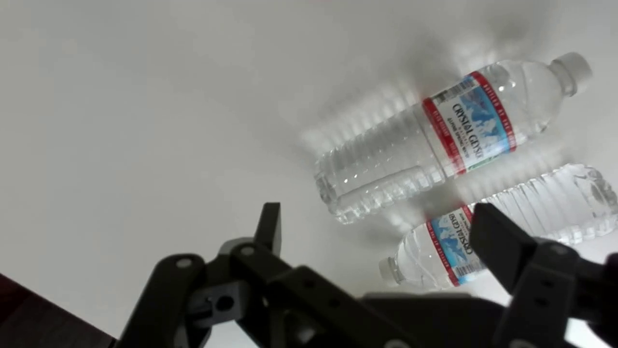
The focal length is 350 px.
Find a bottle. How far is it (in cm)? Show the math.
Position in the image: (470, 123)
Opposite edges: (437, 94), (472, 169)
Size in pixels = sqrt((472 - 437)**2 + (169 - 94)**2) = 83 px
Real size ~ 5.8 cm
Depth = focal length * real size / size in pixels = 350 * 5.8 / 83 = 24.5 cm
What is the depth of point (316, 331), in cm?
8.0
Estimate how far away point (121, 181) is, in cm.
33.9
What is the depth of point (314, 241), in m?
0.374
